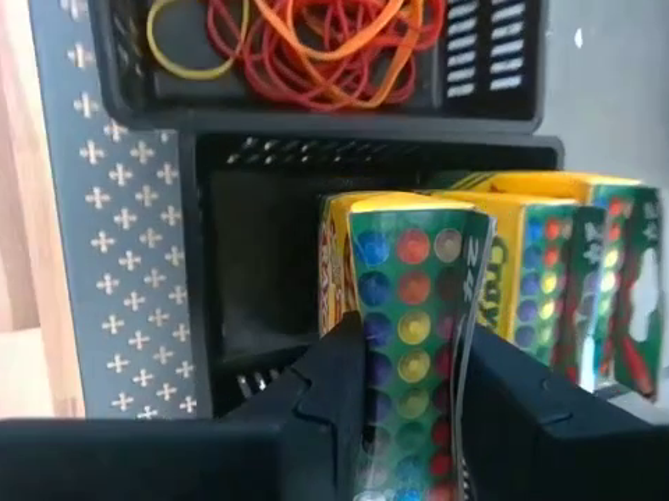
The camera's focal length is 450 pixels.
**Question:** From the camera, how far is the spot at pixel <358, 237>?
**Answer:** 83 millimeters

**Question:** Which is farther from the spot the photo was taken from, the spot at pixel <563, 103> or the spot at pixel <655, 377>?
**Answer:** the spot at pixel <563, 103>

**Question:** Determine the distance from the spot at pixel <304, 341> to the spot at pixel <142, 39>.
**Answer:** 137 millimeters

